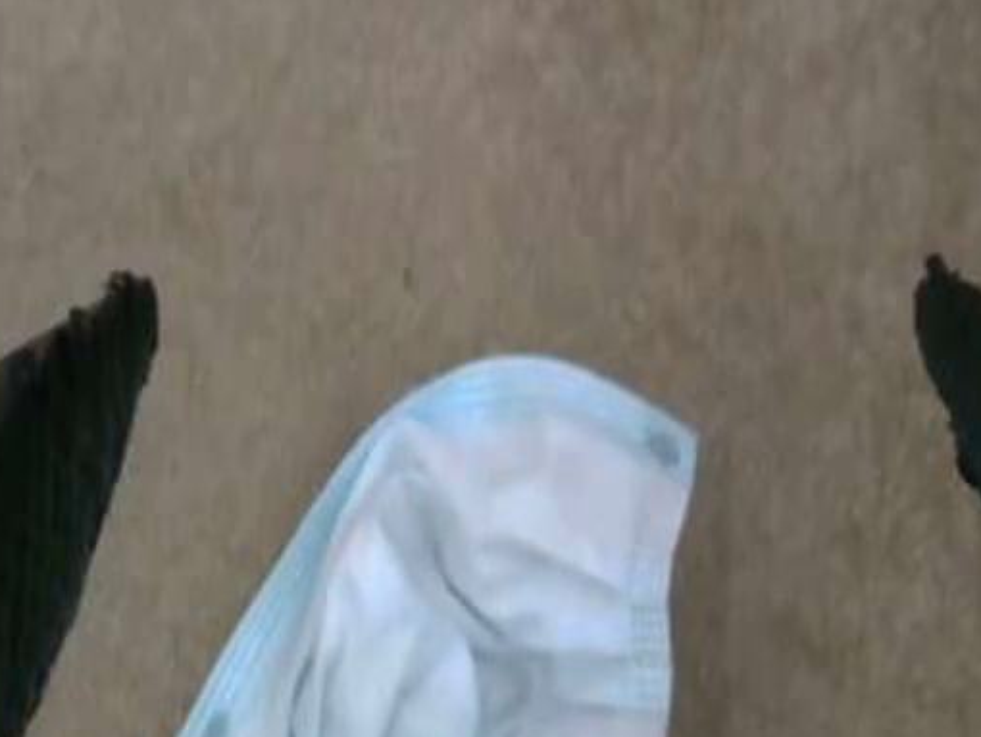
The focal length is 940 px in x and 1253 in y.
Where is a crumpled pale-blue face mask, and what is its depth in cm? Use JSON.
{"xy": [466, 641], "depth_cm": 22.8}
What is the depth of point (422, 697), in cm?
22.7
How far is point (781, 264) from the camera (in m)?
0.269
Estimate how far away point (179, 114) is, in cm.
30.5
